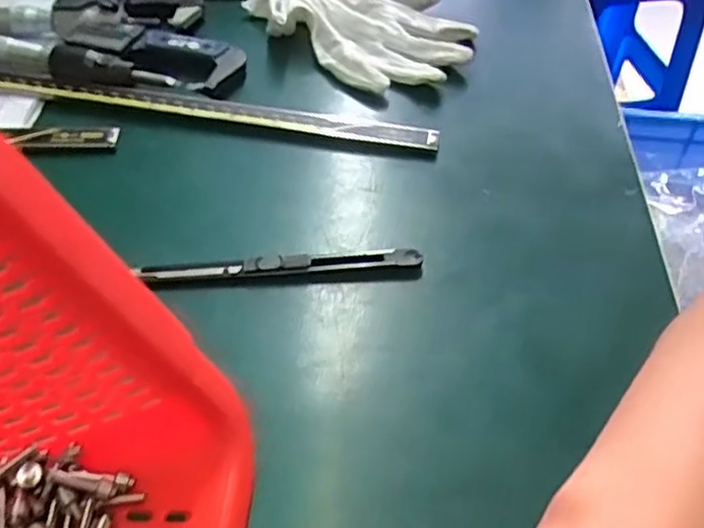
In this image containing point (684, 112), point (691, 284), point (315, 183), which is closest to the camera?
point (315, 183)

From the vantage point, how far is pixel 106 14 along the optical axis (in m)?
0.436

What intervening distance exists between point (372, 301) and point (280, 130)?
0.128m

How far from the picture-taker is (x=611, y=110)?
0.416 m

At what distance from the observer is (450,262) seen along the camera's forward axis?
1.112ft

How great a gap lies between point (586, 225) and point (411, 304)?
106mm

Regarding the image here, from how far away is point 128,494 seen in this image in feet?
0.815

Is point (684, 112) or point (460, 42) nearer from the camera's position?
point (460, 42)

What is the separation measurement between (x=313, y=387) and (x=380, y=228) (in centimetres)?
9.1

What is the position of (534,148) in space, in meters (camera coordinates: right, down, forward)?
(0.104, -0.066, 0.388)

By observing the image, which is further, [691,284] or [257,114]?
[691,284]

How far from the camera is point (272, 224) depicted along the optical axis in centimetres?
37.1

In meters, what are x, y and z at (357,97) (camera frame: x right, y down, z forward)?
(0.003, -0.104, 0.426)

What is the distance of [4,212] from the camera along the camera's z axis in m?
0.175

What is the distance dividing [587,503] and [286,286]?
17.4 centimetres

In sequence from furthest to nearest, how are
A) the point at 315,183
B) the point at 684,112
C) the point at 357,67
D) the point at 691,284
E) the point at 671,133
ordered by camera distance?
the point at 684,112 > the point at 671,133 > the point at 691,284 > the point at 357,67 > the point at 315,183

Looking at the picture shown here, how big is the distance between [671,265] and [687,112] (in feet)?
3.695

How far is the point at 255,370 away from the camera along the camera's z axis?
0.322 meters

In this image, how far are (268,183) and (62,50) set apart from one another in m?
0.154

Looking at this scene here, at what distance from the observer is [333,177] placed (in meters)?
0.384

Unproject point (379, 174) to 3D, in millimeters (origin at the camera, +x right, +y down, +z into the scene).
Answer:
(16, -50, 381)

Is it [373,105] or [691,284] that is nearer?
[373,105]

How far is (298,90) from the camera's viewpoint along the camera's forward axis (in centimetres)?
44.1
